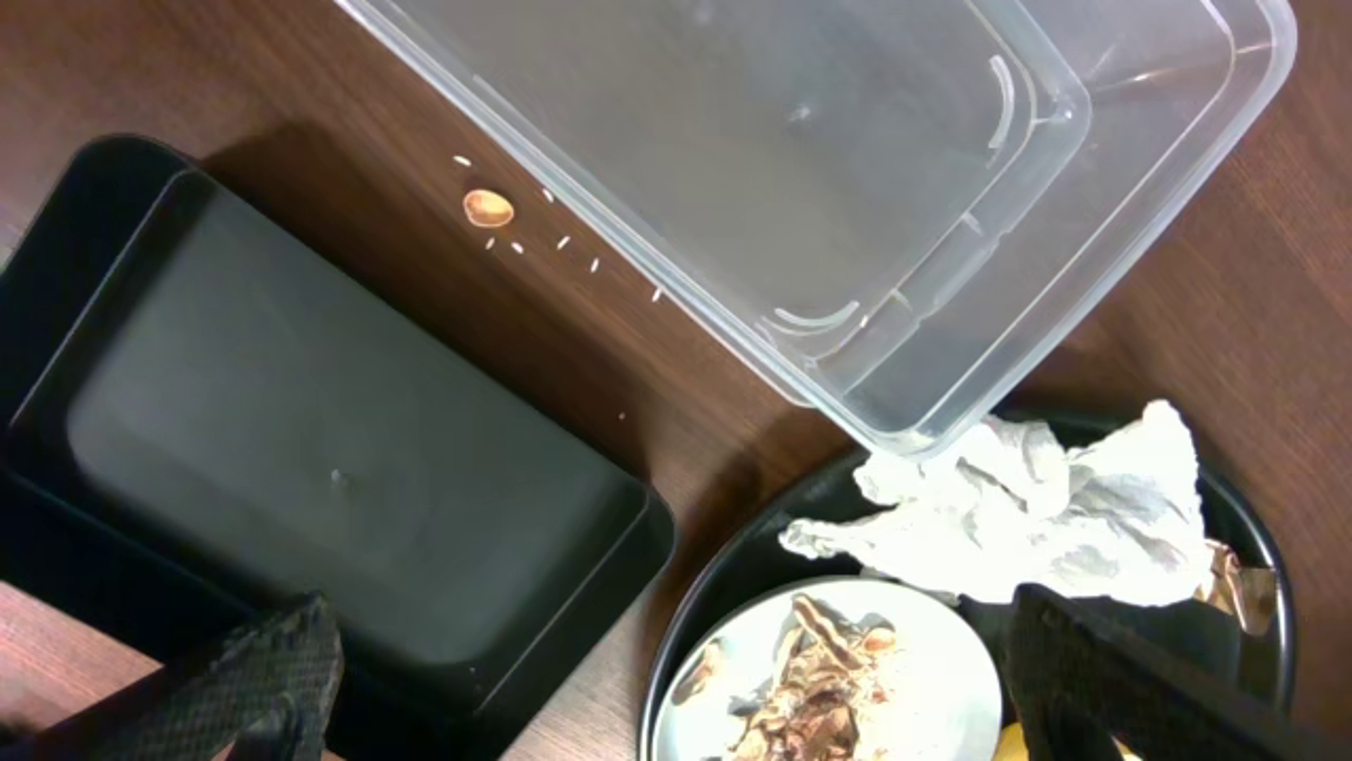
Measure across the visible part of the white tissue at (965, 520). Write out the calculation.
Actual span: about 21.1 cm
Opposite edges: (780, 538), (1199, 499)
Apparent span = sqrt((1199 - 780)^2 + (538 - 499)^2) = 421 px
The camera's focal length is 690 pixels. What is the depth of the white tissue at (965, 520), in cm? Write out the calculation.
Depth = focal length * actual span / apparent span = 690 * 21.1 / 421 = 34.6 cm
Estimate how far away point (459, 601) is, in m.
0.340
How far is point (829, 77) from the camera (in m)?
0.298
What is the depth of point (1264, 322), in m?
0.350
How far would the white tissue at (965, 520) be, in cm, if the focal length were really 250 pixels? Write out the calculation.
Depth = focal length * actual span / apparent span = 250 * 21.1 / 421 = 12.5 cm
